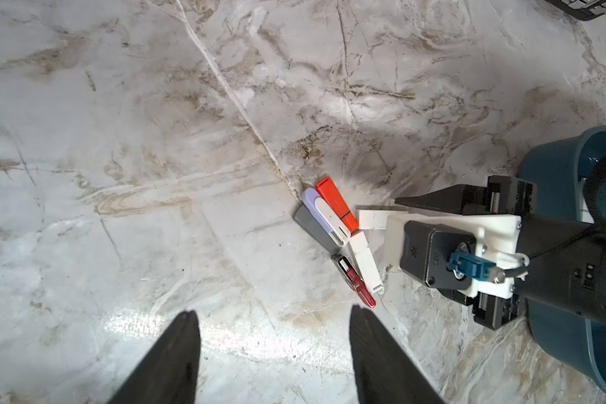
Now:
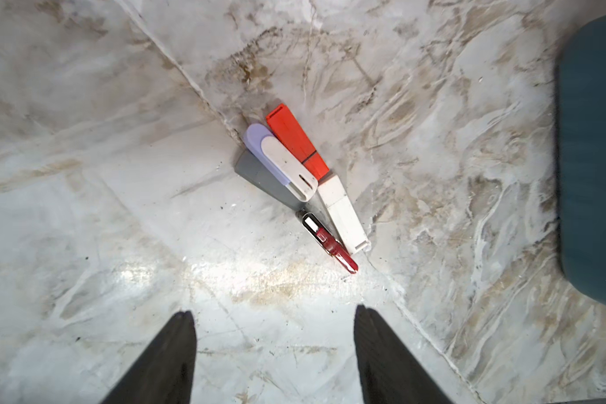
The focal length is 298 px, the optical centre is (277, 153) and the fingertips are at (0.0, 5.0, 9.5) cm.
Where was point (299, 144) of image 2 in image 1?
[338, 205]
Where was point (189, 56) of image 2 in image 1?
[271, 138]
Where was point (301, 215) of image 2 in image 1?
[337, 257]
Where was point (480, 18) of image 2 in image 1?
[462, 134]
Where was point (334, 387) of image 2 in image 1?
out of view
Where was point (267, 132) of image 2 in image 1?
[318, 194]
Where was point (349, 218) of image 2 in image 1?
[369, 265]
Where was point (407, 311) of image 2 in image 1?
[409, 349]
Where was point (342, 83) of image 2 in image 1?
[369, 167]
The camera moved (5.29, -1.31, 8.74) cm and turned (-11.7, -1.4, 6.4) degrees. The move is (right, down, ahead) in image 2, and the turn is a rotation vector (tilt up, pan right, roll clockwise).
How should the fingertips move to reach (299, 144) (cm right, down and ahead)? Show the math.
In image 1: (338, 205)
Lens distortion: small
With the camera's turn undone = (338, 205) rotated by (11.7, 1.4, -6.4) degrees = (347, 136)
Disparity in x = 347 - 299 = 48 px
Pixels from centre = 347 - 277 = 70 px
Depth = (focal length * move right - pixels from centre * move ahead) / disparity = (298 * 5.29 - 70 * 8.74) / 48 = (1576.42 - 611.8) / 48 = 964.62 / 48 = 20.1 cm
Right of the camera = (x - centre x) * depth / focal length = (299 - 277) * 20.1 / 298 = 1.5 cm
Down from the camera = (y - centre y) * depth / focal length = (144 - 153) * 20.1 / 298 = -0.6 cm
Offset = (right, down, depth) - fingertips = (1.5, -0.6, 20.1) - (0.0, 5.0, 9.5) = (1.5, -5.6, 10.6) cm
Would closing now pinch that exact spot? no
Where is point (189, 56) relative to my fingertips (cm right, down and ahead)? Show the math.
In image 1: (271, 138)
Lens distortion: small
With the camera's turn undone = (271, 138) rotated by (11.7, 1.4, -6.4) degrees = (273, 76)
Disparity in x = 273 - 189 = 84 px
Pixels from centre = 273 - 277 = -4 px
Depth = (focal length * move right - pixels from centre * move ahead) / disparity = (298 * 5.29 - (-4) * 8.74) / 84 = (1576.42 - (-34.96)) / 84 = 1611.38 / 84 = 19.2 cm
Right of the camera ≈ -5.7 cm
Down from the camera ≈ -5.9 cm
Offset = (right, down, depth) - fingertips = (-5.7, -5.9, 19.2) - (0.0, 5.0, 9.5) = (-5.7, -10.9, 9.7) cm
Would closing now pinch that exact spot? no
